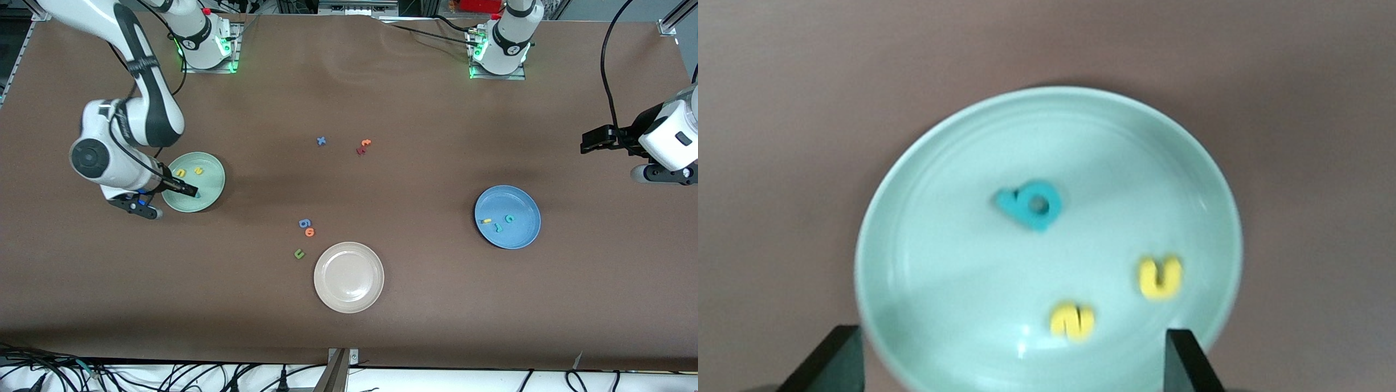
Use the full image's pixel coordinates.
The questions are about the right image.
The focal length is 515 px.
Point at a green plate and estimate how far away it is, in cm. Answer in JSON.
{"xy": [924, 231], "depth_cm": 27.2}
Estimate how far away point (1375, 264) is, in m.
0.312
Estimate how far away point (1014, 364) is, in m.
0.304
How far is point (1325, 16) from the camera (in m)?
0.261
